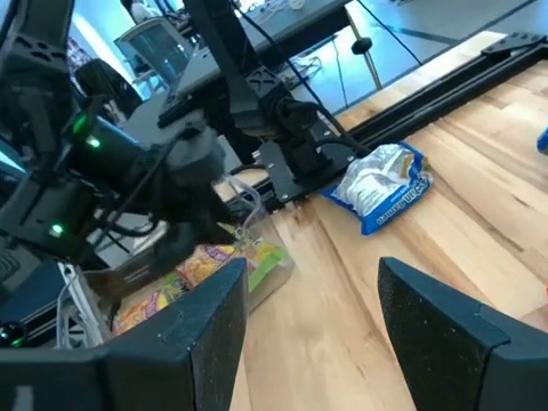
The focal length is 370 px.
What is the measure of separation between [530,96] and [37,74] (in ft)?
1.811

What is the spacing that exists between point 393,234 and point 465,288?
0.103 metres

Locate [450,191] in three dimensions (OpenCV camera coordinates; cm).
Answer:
(20.2, -1.6, 41.7)

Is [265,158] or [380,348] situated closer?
[380,348]

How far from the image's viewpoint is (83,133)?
0.332 m

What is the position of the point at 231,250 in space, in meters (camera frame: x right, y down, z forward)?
(-0.050, 0.053, 0.436)

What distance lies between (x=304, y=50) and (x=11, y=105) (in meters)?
0.640

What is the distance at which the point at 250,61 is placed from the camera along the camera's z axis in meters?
0.457

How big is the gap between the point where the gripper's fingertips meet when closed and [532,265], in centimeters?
29.0

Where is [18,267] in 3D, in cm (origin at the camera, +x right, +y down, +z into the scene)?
(-117.3, 28.6, 170.6)

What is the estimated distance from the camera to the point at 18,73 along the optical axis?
0.964ft

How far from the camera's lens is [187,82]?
0.857 meters

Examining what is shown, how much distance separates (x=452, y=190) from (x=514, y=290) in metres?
0.145

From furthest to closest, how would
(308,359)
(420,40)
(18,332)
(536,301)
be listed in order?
(420,40) > (18,332) > (308,359) > (536,301)

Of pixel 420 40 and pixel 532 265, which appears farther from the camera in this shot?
pixel 420 40

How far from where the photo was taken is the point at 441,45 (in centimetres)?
261.6

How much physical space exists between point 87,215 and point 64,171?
0.043 meters

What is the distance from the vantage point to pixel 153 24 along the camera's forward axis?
218.2cm

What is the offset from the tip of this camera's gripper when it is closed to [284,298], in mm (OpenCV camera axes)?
(0, 86, 310)

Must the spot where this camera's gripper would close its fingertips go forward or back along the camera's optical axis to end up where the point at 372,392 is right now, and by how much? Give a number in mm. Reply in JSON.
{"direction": "forward", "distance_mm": 187}

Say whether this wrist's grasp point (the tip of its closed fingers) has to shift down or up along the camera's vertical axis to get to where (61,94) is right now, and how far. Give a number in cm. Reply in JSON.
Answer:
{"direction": "up", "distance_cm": 11.4}

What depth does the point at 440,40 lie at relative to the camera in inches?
105.36

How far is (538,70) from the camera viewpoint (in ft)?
1.651

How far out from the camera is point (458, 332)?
2.60 inches

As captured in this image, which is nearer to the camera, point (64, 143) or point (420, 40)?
point (64, 143)

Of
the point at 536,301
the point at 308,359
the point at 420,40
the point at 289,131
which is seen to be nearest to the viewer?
the point at 536,301

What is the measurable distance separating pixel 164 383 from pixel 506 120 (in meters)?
0.530
